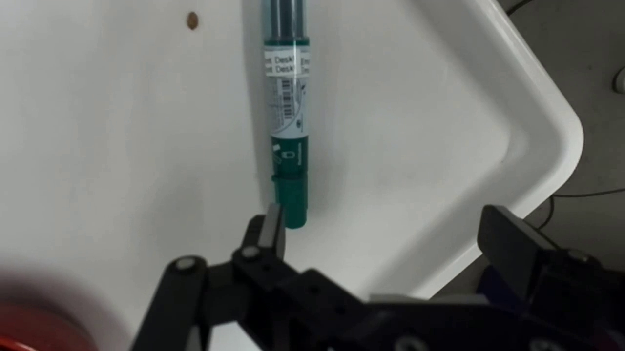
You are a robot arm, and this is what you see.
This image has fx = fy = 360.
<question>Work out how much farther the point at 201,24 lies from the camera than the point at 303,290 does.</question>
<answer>The point at 201,24 sits 8.6 cm further back.</answer>
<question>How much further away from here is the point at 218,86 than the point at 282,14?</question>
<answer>By about 2.5 cm.</answer>
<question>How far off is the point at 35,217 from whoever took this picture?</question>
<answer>Depth: 20.1 cm.</answer>
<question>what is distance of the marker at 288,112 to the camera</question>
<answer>It's 17.9 cm away.</answer>
